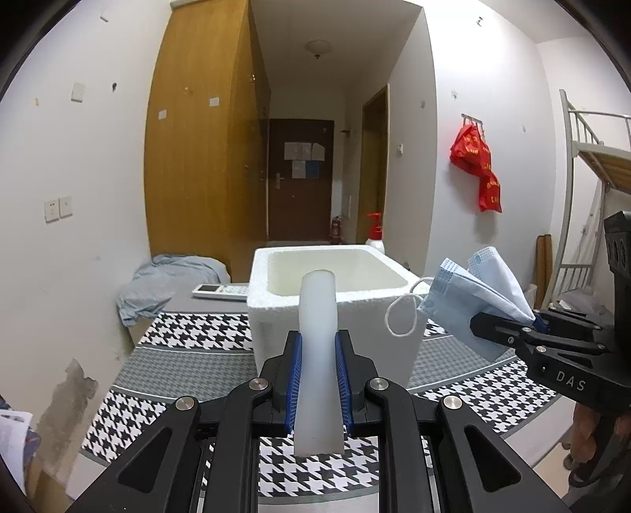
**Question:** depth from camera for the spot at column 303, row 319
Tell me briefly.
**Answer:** The spot at column 303, row 319 sits about 0.14 meters away.

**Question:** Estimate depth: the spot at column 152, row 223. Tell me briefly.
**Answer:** The spot at column 152, row 223 sits about 1.31 meters away.

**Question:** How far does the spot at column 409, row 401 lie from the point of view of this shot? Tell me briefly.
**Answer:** 0.06 meters, roughly.

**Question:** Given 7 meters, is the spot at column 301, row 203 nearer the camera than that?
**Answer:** Yes

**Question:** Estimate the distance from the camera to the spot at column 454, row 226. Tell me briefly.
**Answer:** It's roughly 1.43 meters from the lens.

